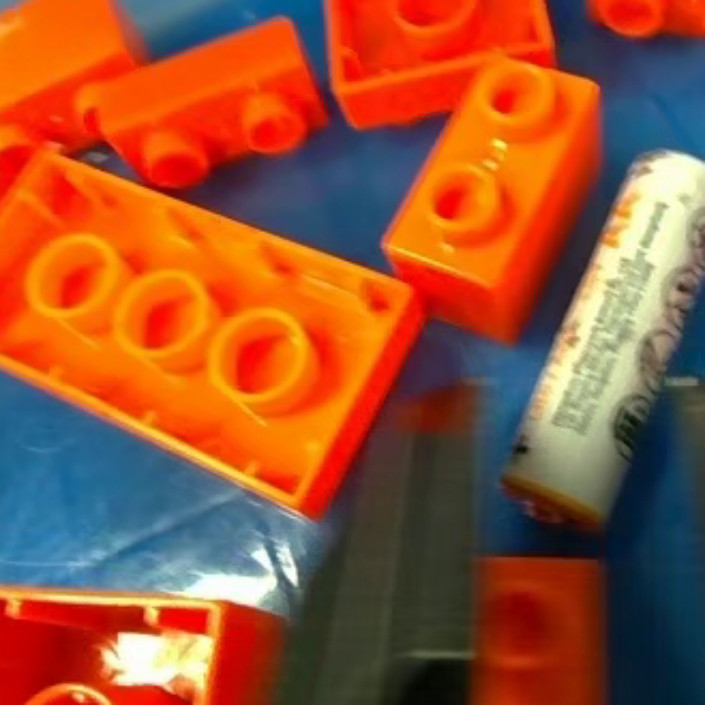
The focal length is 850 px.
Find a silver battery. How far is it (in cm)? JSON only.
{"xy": [618, 341], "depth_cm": 10.6}
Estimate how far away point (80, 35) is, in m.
0.134
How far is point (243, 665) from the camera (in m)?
0.094
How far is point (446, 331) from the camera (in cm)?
12.2
